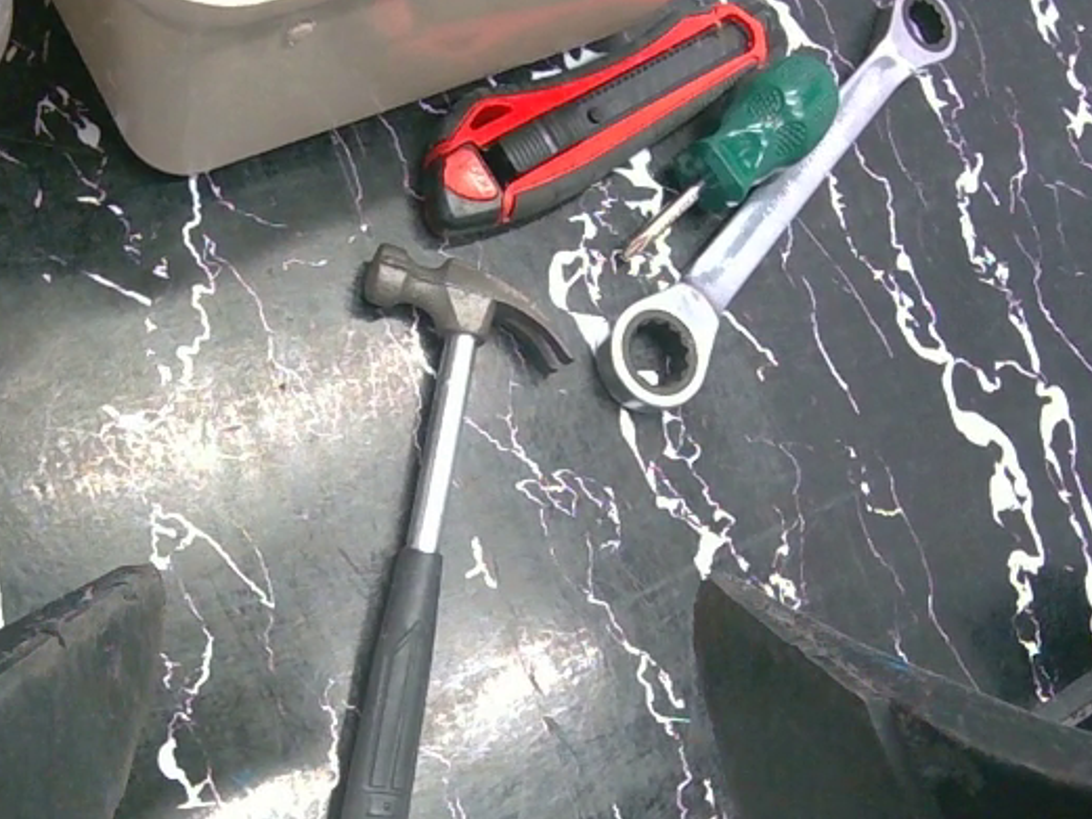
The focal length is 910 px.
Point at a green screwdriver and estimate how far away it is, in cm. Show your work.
Pixel: (753, 130)
Opposite edges: (659, 237), (829, 67)
Span in the image = √((829 - 659)² + (237 - 67)²) = 240 px
Actual span ≈ 7.9 cm
Depth = focal length × actual span / span in the image = 910 × 7.9 / 240 = 30.0 cm
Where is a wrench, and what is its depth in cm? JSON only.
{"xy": [759, 204], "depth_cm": 31.5}
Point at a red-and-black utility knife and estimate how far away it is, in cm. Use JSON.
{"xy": [594, 109], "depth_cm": 28.9}
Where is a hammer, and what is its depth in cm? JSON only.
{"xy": [426, 518], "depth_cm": 25.6}
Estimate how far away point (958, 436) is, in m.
0.345
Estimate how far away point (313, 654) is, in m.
0.250
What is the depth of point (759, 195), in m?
0.315
